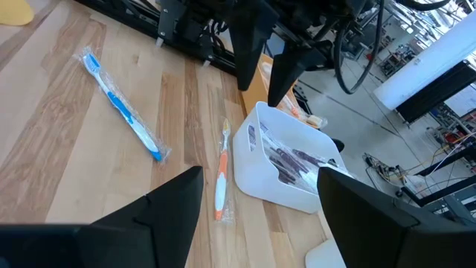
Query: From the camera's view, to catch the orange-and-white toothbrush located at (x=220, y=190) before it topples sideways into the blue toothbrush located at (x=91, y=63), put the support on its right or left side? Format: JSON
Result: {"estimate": "left"}
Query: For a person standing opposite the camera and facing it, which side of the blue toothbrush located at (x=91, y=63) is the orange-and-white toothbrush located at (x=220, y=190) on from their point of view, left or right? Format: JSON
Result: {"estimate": "left"}
